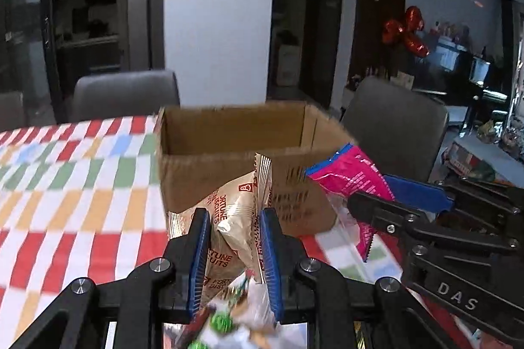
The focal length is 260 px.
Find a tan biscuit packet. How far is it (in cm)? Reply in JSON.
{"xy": [231, 206], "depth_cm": 12.4}
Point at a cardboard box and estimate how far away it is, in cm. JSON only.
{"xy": [207, 146], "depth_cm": 41.3}
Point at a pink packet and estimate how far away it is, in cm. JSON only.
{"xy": [348, 171], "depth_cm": 16.2}
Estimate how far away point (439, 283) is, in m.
0.068
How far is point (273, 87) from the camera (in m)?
3.619
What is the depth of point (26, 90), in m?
1.369
